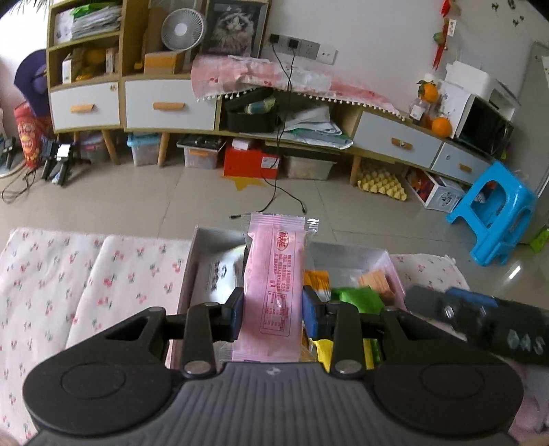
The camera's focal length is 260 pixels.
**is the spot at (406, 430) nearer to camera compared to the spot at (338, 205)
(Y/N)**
Y

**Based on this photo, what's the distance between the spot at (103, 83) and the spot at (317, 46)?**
about 89.2 cm

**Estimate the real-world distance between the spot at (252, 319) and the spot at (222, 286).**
about 10.7 cm

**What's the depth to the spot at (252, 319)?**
about 13.4 cm

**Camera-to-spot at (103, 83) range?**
about 66.5 cm

